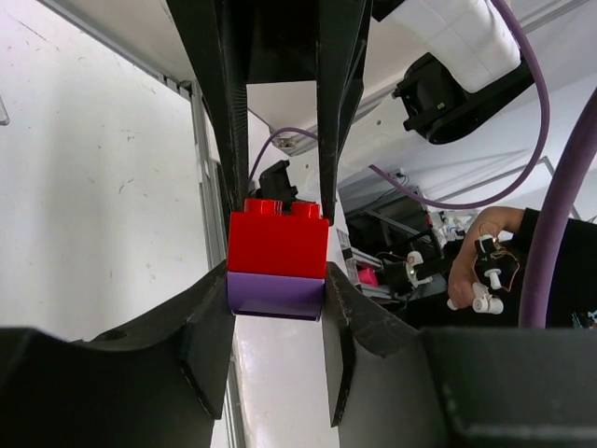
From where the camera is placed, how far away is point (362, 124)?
1.531 feet

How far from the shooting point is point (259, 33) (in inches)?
6.10

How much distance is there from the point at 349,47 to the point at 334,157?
36 millimetres

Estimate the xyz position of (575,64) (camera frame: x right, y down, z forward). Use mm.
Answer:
(845, -484, 1081)

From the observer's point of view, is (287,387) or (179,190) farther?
(287,387)

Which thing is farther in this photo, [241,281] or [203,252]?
[203,252]

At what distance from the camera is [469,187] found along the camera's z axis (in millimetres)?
3164

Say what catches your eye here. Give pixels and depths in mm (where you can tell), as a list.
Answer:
- person [576,271]
- purple brick [276,293]: 124 mm

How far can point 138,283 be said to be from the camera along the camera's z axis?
43.2cm

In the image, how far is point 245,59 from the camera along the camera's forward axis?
166 millimetres

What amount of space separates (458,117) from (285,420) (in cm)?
48.5

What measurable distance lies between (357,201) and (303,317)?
3.100 metres

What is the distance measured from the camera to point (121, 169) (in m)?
0.473

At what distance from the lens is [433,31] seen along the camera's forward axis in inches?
11.37

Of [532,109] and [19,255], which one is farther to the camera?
[532,109]

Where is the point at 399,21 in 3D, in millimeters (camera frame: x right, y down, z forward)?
(79, -151, 266)

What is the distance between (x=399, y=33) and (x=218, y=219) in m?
0.502

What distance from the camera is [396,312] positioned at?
1236 mm
